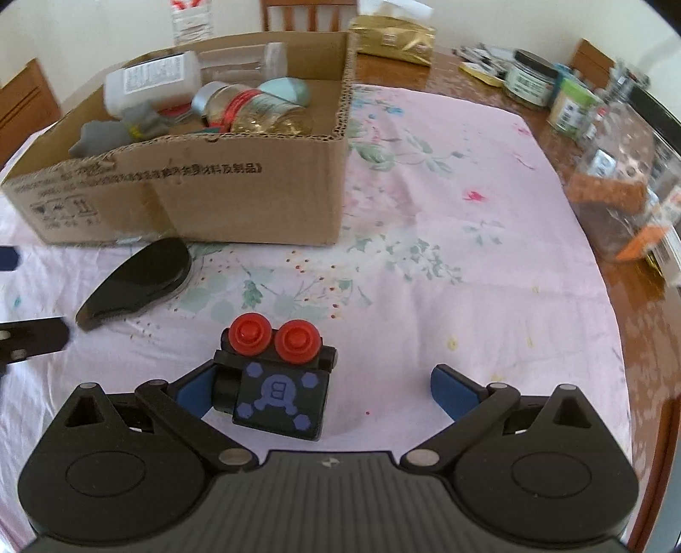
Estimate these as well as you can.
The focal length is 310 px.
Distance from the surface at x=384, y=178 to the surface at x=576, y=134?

33.1 centimetres

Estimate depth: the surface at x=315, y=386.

11.9 centimetres

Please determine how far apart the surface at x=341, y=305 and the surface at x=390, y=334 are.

3.0 centimetres

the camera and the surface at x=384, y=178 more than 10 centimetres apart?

Yes

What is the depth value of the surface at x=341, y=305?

17.0 centimetres

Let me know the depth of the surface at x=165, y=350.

15.4 centimetres

